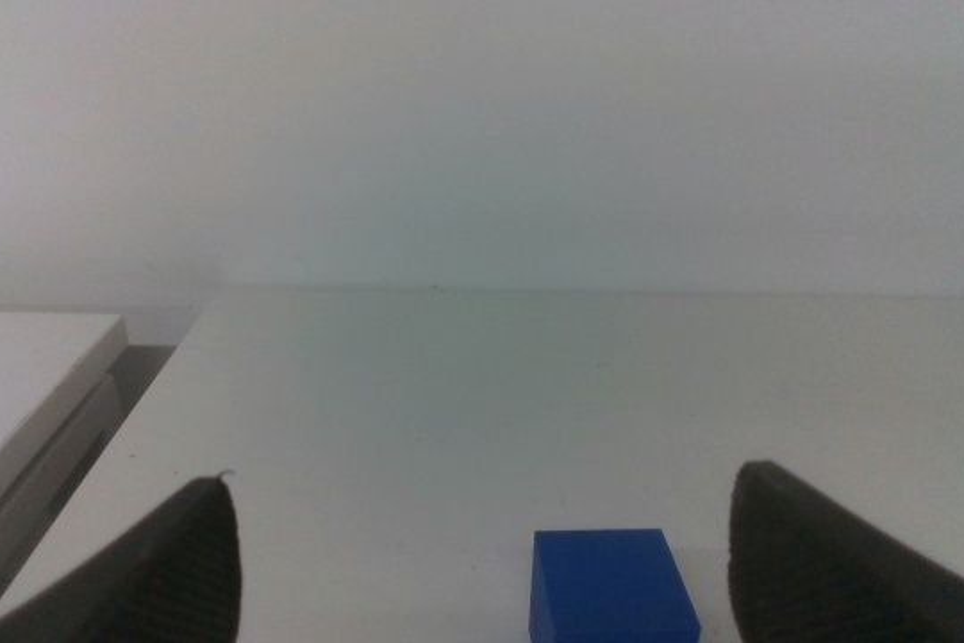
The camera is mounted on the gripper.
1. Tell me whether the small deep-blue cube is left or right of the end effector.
For the small deep-blue cube, it's right.
